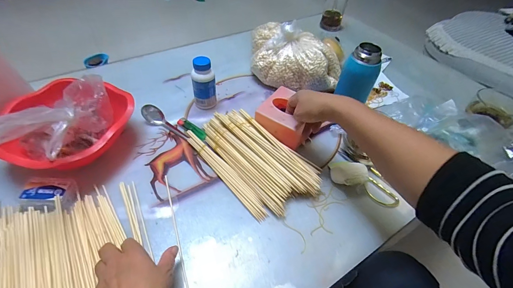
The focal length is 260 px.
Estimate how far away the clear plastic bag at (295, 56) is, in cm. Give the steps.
Opposite edges: (250, 63), (340, 63)
Real size ~ 25.1 cm
Size in pixels = 340 - 250 = 90 px
Distance = focal length * real size / size in pixels = 260 * 25.1 / 90 = 72.5 cm
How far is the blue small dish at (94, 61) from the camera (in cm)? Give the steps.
Opposite edges: (83, 64), (108, 56)
Real size ~ 8.9 cm
Size in pixels = sqrt((108 - 83)**2 + (64 - 56)**2) = 26 px
Distance = focal length * real size / size in pixels = 260 * 8.9 / 26 = 89.0 cm
